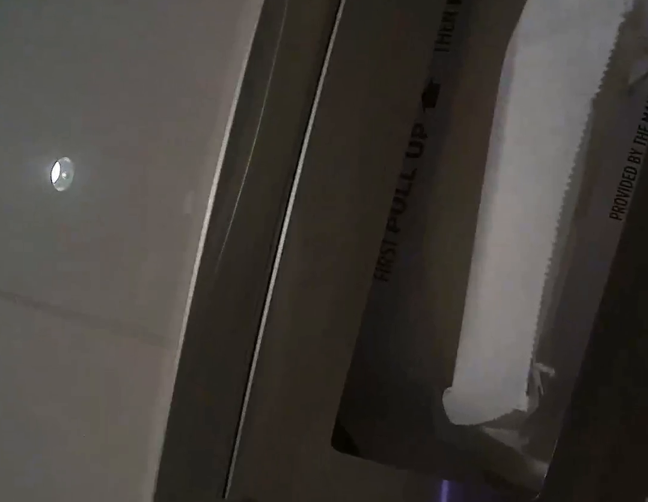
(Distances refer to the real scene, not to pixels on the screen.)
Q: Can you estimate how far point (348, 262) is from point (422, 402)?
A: Somewhere around 5.9 cm.
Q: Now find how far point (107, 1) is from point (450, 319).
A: It's about 16.9 cm.
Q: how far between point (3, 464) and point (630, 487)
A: approx 24.3 cm
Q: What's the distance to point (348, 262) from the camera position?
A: Depth: 19.8 cm.
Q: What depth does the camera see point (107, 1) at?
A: Its depth is about 22.2 cm.
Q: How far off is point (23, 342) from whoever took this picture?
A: 22.9 cm, roughly.
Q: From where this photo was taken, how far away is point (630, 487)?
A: It's roughly 18.0 cm from the lens.
